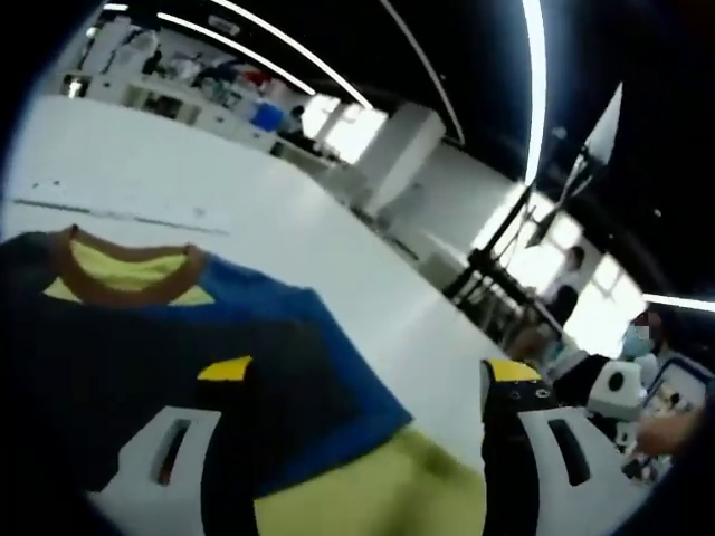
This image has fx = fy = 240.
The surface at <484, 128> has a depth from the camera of 3.2 m.
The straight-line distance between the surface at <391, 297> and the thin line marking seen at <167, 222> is 0.3 m.
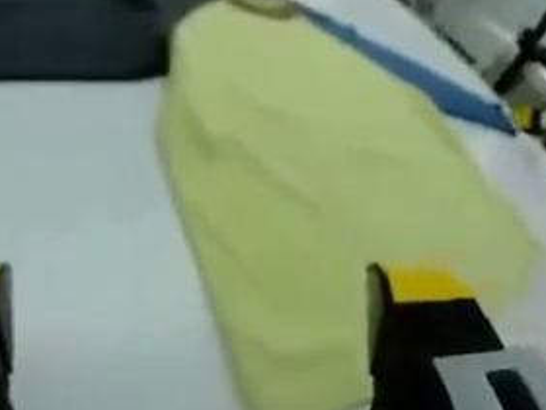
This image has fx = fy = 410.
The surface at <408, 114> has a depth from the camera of 0.4 m.
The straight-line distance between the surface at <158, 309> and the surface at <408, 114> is 0.4 m.
